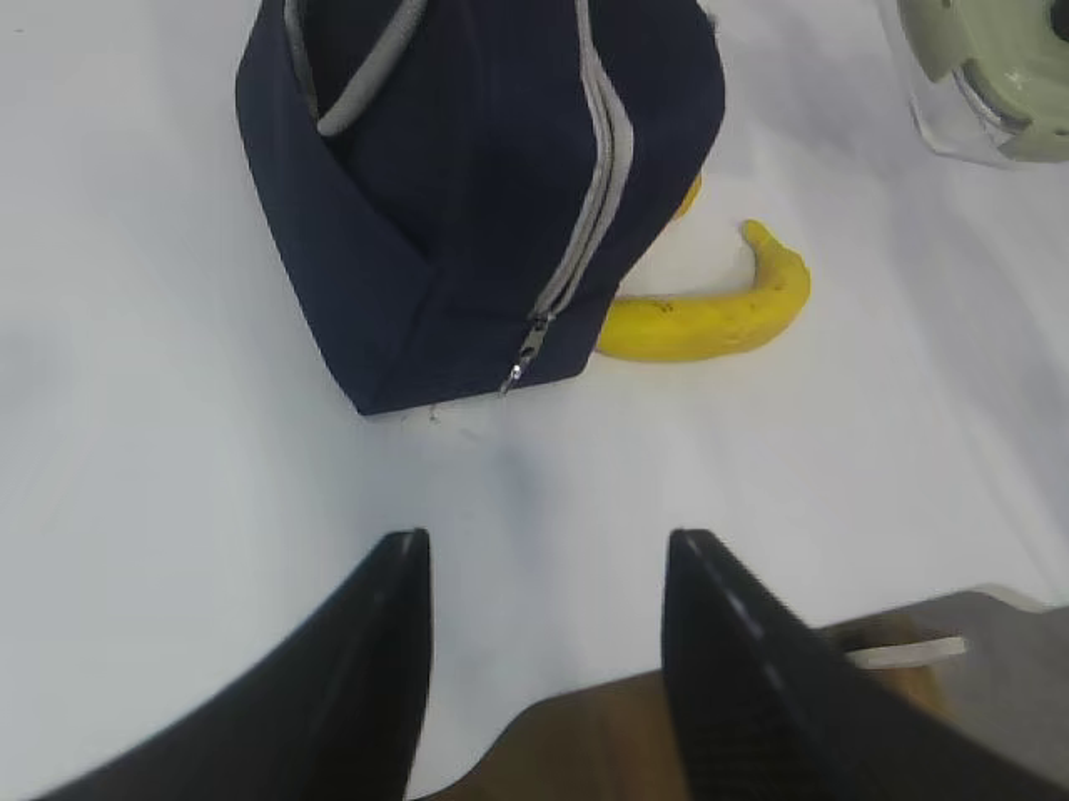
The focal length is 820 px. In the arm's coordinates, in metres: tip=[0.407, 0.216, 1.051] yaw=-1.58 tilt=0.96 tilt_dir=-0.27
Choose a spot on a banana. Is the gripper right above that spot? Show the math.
Banana: pixel (689, 326)
Spot straight below the gripper: (304, 780)
Gap right in the picture ≈ 0.173 m
Gap up in the picture ≈ 0.238 m
Picture right, in the arm's axes = (cos(yaw), sin(yaw)) = (cos(-1.58), sin(-1.58)) = (-0.009, -1.000)
Picture up, in the arm's axes = (-sin(yaw), cos(yaw)) = (1.000, -0.009)
Move = gap right × picture right + gap up × picture up = 0.173 × (-0.009, -1.000) + 0.238 × (1.000, -0.009) = (0.236, -0.175) m
New position = tip + move = (0.407, 0.216) + (0.236, -0.175) = (0.643, 0.041) m
Length of the move = √(0.236² + (-0.175)²) = 0.294 m
Lined up (within 0.02 m)? 0.294 ≥ 0.02, so no
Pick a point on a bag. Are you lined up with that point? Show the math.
Bag: pixel (470, 162)
Spot straight below the gripper: (304, 780)
Gap right in the picture ≈ 0.003 m
Gap up in the picture ≈ 0.175 m
Picture right, in the arm's axes = (cos(yaw), sin(yaw)) = (cos(-1.58), sin(-1.58)) = (-0.009, -1.000)
Picture up, in the arm's axes = (-sin(yaw), cos(yaw)) = (1.000, -0.009)
Move = gap right × picture right + gap up × picture up = 0.003 × (-0.009, -1.000) + 0.175 × (1.000, -0.009) = (0.175, -0.005) m
New position = tip + move = (0.407, 0.216) + (0.175, -0.005) = (0.582, 0.211) m
Length of the move = √(0.175² + (-0.005)²) = 0.175 m
Lined up (within 0.02 m)? 0.175 ≥ 0.02, so no
